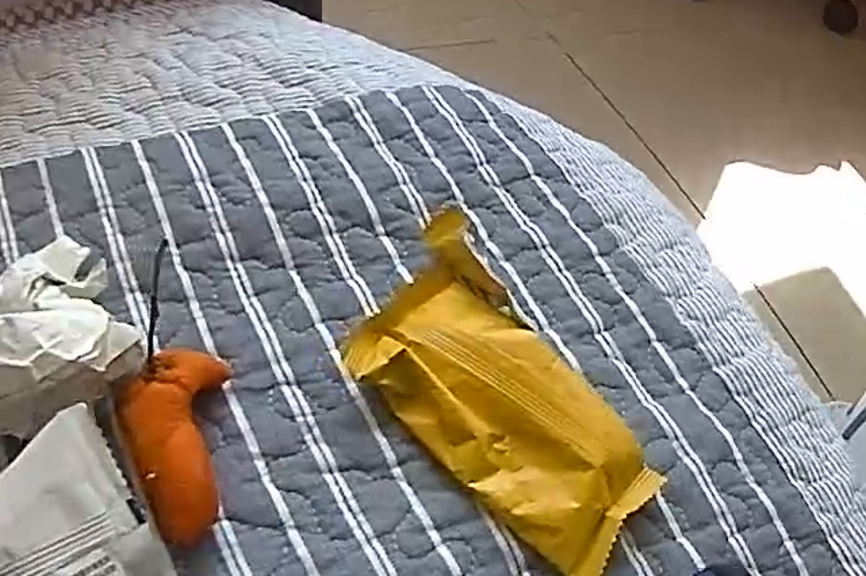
### If the photo were cut along a vertical line running between the yellow wrapper and the white packet near 62,556, which piece would hold the white packet near 62,556, the left or right one?
left

### Turn the image upside down: which of the yellow wrapper or the white packet near 62,556 would now appear higher?
the white packet

### If my eyes are on the yellow wrapper and I'm where the camera is, should I glance left or right to spot the white packet near 62,556?
left

